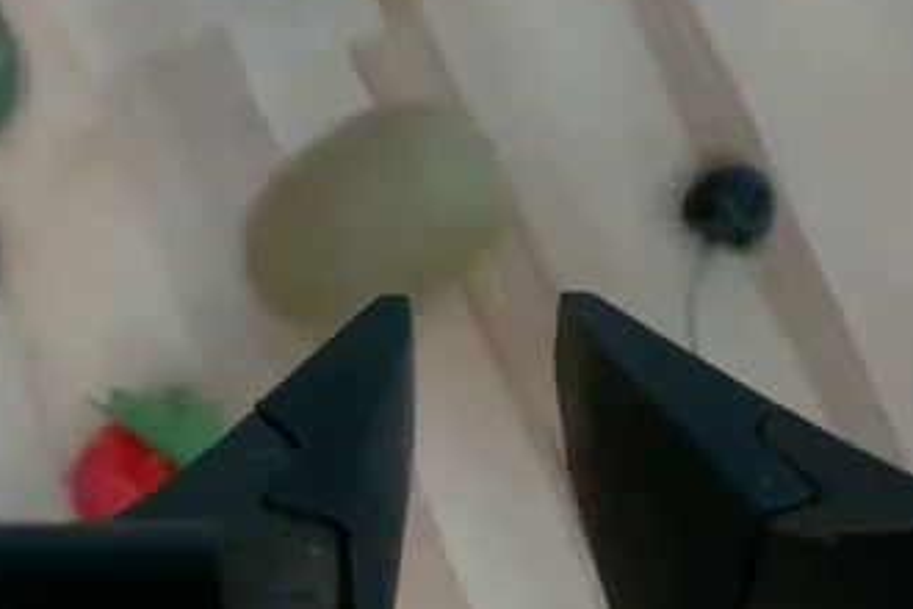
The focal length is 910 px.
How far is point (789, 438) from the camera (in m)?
0.069
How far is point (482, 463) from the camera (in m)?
0.255
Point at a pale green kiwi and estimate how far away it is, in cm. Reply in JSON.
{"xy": [383, 211], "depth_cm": 21.7}
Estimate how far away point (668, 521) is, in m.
0.072
